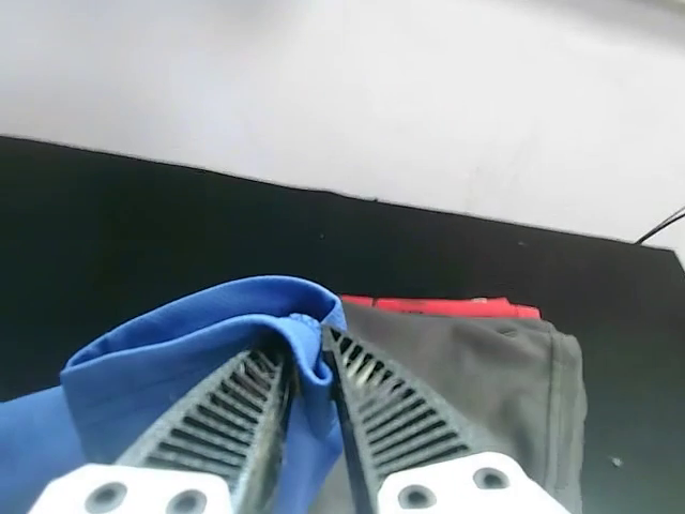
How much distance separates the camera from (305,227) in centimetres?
43.6

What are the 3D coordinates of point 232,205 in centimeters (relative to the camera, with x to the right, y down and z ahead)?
(-9.3, -3.8, 43.2)

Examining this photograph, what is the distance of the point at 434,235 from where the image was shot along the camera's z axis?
46.8 cm

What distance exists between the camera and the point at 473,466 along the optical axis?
7.9 cm

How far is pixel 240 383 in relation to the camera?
105 mm

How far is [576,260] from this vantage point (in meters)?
0.49

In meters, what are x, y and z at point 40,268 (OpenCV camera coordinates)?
(-0.217, 0.015, 0.357)

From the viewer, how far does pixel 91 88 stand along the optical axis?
0.40m

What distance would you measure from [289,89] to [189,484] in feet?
1.20

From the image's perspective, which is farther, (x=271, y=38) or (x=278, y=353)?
(x=271, y=38)

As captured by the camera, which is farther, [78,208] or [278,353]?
[78,208]

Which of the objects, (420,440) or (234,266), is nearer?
(420,440)

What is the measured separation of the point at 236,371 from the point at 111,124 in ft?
1.26

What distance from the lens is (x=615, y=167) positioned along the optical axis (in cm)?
46.2

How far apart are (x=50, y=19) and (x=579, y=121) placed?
1.407ft

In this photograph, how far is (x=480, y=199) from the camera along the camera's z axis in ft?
1.60

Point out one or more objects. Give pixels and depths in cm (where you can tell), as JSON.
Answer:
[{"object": "white wall", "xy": [343, 96], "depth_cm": 40.3}, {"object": "grey shirt", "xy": [471, 369], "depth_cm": 34.8}, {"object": "blue shirt", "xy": [162, 365]}]

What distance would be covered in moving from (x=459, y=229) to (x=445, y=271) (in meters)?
0.06
